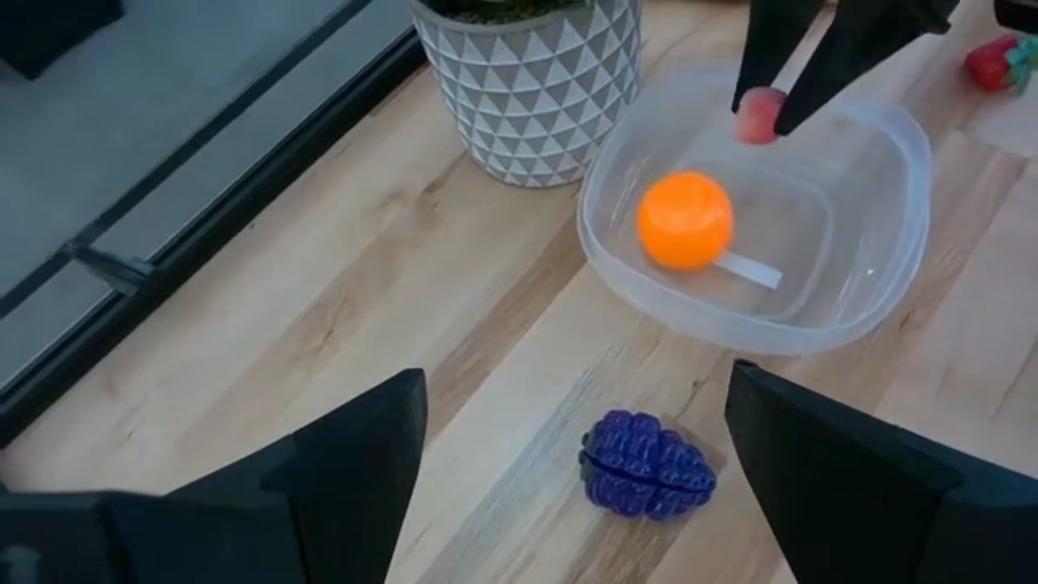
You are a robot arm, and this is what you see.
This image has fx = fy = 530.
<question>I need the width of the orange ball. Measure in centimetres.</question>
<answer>5.1</answer>
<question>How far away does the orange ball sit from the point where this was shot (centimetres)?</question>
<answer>28.1</answer>
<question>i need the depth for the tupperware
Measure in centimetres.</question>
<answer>32.8</answer>
